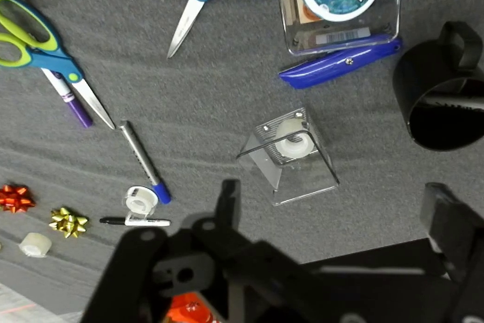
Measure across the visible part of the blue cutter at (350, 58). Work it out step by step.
True size: about 13.8 cm
Edges: (286, 82), (400, 41)
Size in pixels = sqrt((400 - 286)^2 + (82 - 41)^2) = 121 px
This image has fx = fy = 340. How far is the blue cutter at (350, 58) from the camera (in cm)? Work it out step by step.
Depth = focal length * true size / size in pixels = 340 * 13.8 / 121 = 38.8 cm
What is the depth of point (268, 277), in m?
0.08
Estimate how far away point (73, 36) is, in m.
0.42
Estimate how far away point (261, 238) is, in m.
0.67
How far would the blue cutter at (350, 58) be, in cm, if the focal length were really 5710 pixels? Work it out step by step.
Depth = focal length * true size / size in pixels = 5710 * 13.8 / 121 = 651.2 cm
